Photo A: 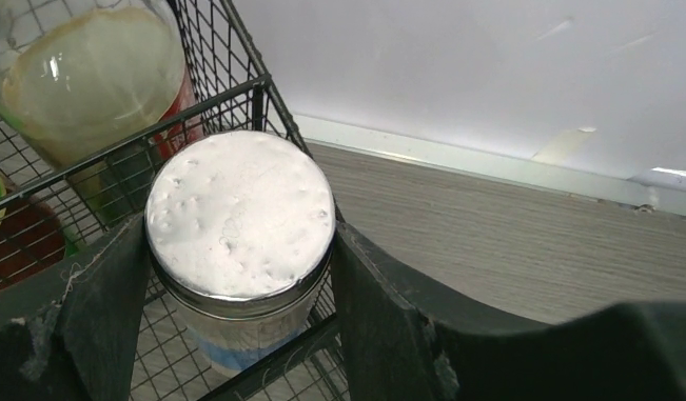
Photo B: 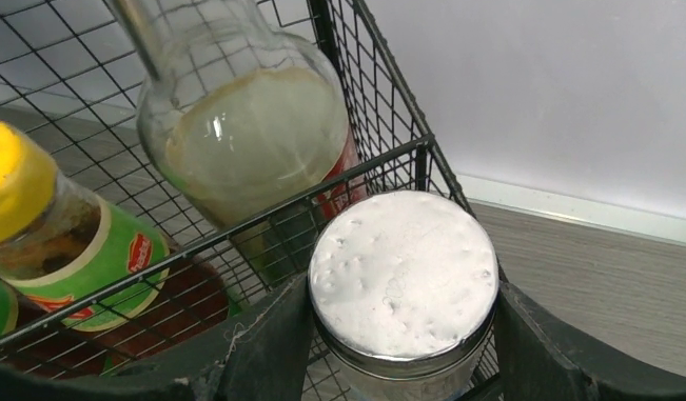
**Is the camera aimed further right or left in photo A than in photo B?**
Right

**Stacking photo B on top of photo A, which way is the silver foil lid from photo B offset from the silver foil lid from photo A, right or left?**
Right

